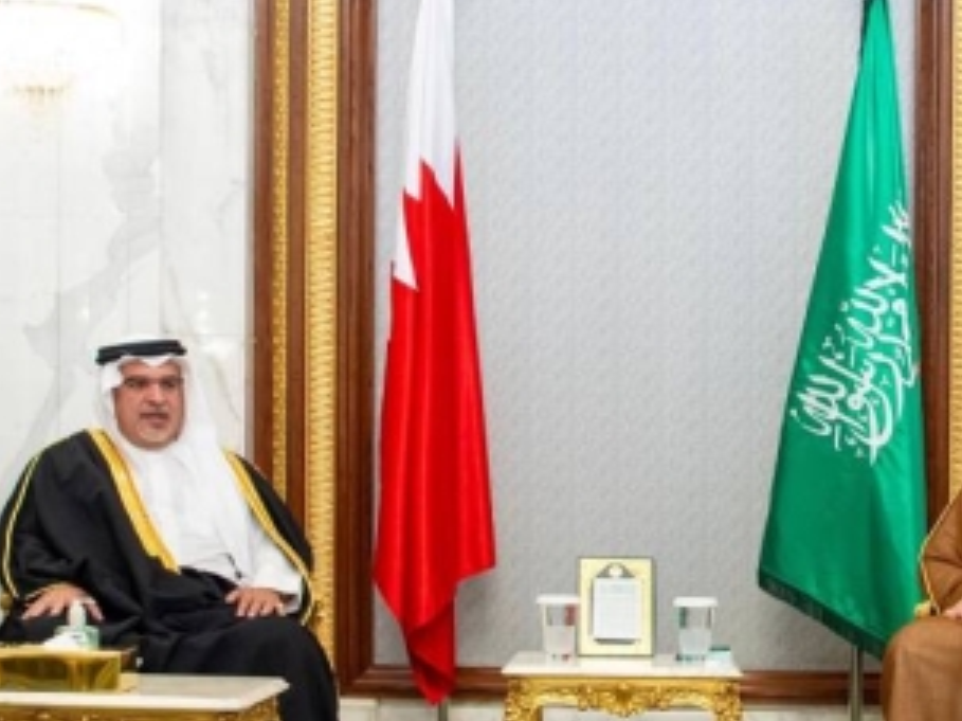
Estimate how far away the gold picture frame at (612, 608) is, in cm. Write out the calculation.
Opposite edges: (616, 557), (616, 658)
Real size ~ 25.1 cm
Apparent size = 658 - 557 = 101 px
Focal length ~ 2400 px
Distance = focal length * real size / apparent size = 2400 * 25.1 / 101 = 596.4 cm
